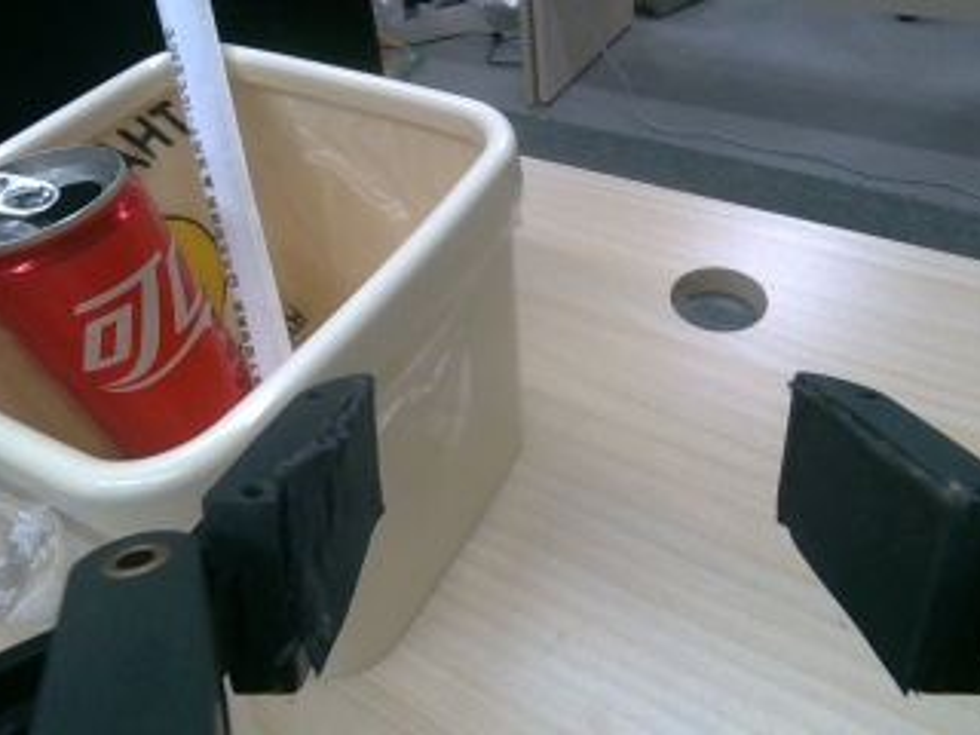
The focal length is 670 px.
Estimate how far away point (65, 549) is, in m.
0.181
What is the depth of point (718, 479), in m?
0.283
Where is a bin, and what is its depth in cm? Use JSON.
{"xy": [384, 157], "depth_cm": 24.2}
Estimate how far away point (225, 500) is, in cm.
6.6
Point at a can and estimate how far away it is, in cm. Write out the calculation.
Position in the image: (50, 237)
Edge pixels: (27, 348), (172, 240)
Size in the image = √((172 - 27)² + (348 - 240)²) = 181 px
True size ≈ 5.1 cm
Depth = focal length · true size / size in the image = 670 · 5.1 / 181 = 18.9 cm
